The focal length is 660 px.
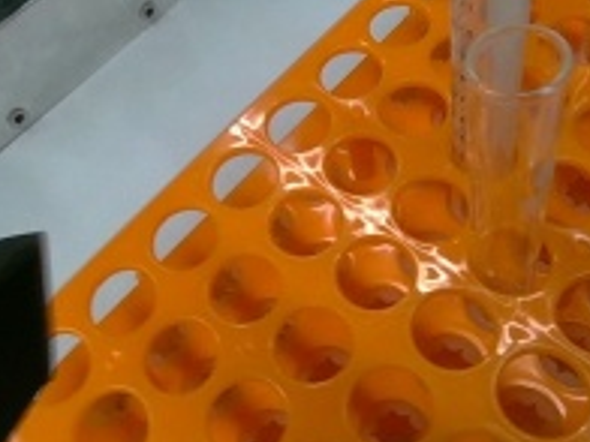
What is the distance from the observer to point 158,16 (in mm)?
281

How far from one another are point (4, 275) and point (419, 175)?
4.47 inches

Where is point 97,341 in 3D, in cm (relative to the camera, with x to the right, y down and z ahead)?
(-4.9, 3.0, 16.0)

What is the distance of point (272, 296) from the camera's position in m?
0.16

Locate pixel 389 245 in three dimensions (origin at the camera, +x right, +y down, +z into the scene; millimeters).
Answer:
(23, 6, 162)

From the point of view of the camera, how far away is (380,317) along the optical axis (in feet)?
0.50

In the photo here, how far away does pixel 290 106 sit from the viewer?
7.71 inches

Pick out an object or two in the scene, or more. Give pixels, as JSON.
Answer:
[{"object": "uncapped clear tube", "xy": [516, 157]}]

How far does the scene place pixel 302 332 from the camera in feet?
0.51

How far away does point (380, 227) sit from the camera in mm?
163

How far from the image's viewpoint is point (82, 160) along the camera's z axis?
0.25m

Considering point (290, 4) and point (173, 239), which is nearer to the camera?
point (173, 239)

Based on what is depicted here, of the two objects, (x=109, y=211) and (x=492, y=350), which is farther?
(x=109, y=211)

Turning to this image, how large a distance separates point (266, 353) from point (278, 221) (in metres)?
0.04

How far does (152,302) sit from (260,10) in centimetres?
15.7

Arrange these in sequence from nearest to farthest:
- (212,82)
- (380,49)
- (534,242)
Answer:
(534,242), (380,49), (212,82)

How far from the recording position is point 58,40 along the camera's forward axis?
0.25m

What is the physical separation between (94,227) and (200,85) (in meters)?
0.07
